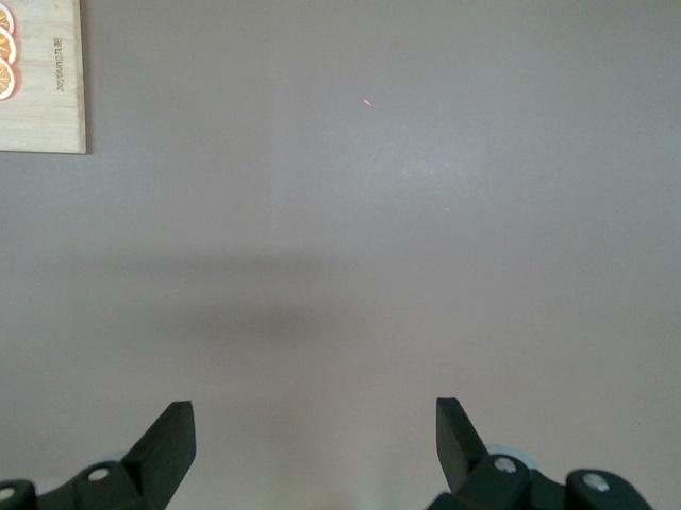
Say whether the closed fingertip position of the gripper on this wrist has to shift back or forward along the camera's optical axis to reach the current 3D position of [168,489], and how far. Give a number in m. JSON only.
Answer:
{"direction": "back", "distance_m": 0.037}

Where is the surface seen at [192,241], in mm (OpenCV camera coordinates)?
(-228, -23, 621)

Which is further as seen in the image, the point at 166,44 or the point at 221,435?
the point at 221,435

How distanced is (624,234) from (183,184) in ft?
2.175

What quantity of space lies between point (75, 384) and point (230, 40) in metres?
0.583

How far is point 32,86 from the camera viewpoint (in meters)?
0.570

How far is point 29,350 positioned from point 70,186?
0.272 metres

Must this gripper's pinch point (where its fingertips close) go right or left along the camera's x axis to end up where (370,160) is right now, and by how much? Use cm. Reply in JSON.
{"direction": "right", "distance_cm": 5.1}

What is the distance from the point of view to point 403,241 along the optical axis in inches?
24.35

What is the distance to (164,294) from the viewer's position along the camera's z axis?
2.077 ft

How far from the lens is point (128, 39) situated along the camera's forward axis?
1.899 ft

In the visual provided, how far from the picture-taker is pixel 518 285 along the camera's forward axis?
62.6cm

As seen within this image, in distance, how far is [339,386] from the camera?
652mm

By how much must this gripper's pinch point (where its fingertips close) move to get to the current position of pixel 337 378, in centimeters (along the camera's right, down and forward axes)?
(0.2, 13.3, 48.6)

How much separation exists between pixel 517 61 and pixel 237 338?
1.909ft

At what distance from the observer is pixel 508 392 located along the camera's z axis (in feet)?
2.135

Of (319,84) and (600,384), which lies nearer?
(319,84)

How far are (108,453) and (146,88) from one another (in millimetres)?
582

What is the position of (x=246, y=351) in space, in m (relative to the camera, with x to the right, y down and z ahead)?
(-0.152, 0.148, 0.645)

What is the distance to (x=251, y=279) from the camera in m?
0.629

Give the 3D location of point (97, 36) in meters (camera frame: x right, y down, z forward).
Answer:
(-0.348, -0.312, 0.577)

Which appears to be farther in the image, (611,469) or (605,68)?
(611,469)

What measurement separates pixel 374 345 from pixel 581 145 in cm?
42.8

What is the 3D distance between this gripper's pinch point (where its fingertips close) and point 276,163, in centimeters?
49.0

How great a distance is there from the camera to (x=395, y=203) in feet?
2.003
